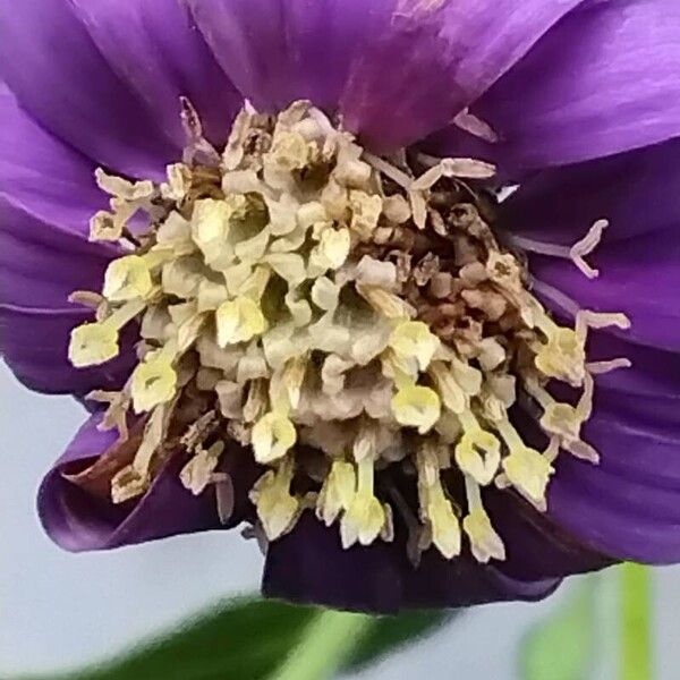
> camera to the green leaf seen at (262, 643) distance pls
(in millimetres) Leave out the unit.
132
